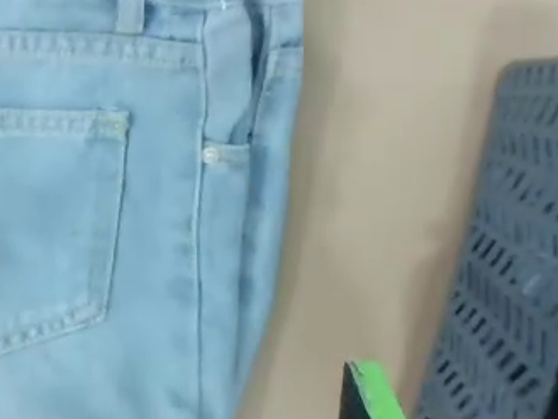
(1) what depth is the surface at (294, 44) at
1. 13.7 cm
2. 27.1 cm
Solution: 2.
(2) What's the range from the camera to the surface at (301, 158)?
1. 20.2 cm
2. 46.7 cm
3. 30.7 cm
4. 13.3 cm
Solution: 3.
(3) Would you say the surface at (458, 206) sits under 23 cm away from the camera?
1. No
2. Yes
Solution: 1.
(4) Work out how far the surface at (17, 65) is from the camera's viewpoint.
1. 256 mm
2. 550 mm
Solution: 1.
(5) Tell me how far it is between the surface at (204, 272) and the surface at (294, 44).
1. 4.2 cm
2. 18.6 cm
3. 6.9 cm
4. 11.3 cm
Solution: 4.
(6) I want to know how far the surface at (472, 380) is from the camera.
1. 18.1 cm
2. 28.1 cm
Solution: 2.
